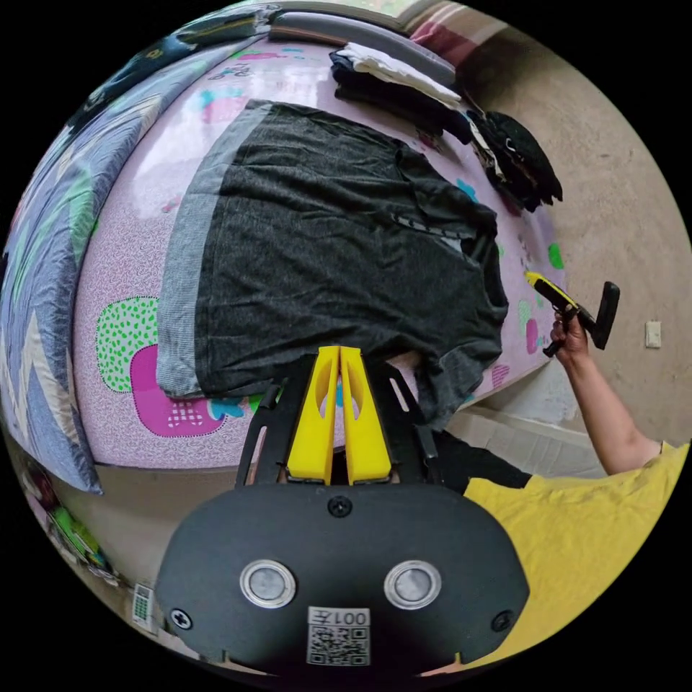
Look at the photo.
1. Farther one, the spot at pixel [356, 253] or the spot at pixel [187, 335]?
The spot at pixel [356, 253], by depth.
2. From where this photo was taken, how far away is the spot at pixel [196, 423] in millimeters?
Roughly 191mm.
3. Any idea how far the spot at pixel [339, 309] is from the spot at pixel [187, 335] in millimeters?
About 182mm.
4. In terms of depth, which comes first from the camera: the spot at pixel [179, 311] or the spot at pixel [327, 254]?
That would be the spot at pixel [179, 311].
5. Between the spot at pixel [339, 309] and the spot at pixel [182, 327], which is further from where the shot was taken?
Probably the spot at pixel [339, 309].
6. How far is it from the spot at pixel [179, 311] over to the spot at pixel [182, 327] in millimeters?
Somewhere around 19mm.
